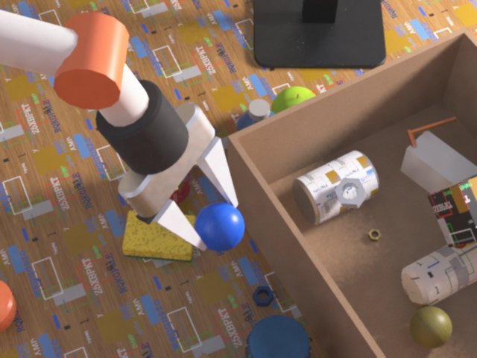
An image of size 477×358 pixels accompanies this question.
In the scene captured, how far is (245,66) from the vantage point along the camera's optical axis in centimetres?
156.8

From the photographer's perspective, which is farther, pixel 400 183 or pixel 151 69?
pixel 151 69

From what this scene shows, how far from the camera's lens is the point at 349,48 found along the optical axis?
1.58 m

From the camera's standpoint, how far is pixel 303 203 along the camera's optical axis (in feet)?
4.55

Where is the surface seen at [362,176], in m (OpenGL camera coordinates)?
(0.179, 0.004, -1.372)

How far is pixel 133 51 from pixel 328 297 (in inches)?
23.77

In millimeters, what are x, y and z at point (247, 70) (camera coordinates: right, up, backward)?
(15, 178, -1563)

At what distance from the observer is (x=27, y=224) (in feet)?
4.62

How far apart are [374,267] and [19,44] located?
2.363 ft

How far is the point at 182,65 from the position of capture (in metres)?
1.57

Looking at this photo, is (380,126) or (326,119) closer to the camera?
(326,119)

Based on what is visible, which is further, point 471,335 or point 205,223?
point 471,335

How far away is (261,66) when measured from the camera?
156.7 cm

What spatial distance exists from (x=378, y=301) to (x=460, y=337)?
0.12m

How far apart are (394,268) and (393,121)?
25.4 cm

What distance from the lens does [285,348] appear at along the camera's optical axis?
1.18m

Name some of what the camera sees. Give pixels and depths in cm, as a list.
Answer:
- ball [220, 226]: 106.0 cm
- sponge [155, 241]: 136.4 cm

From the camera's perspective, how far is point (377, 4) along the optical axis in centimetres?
162.8
